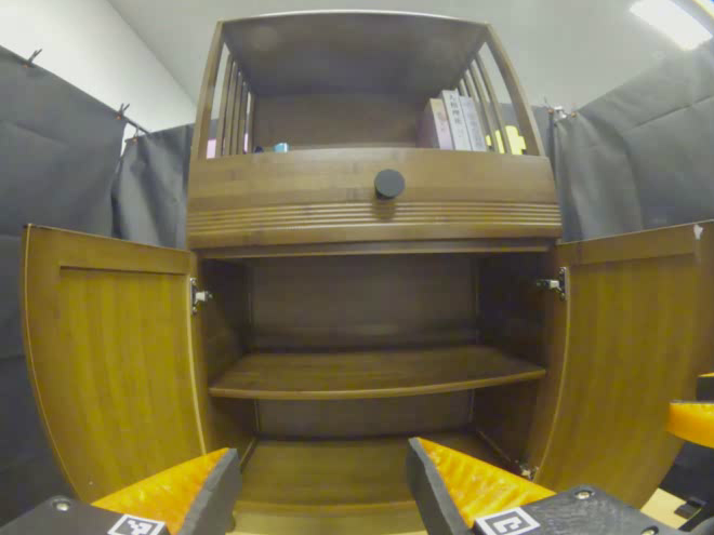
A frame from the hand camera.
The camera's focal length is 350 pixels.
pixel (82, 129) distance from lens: 14.7 centimetres
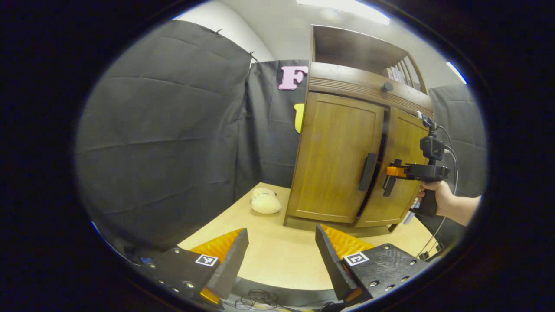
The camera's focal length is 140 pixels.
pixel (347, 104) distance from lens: 43.8 centimetres
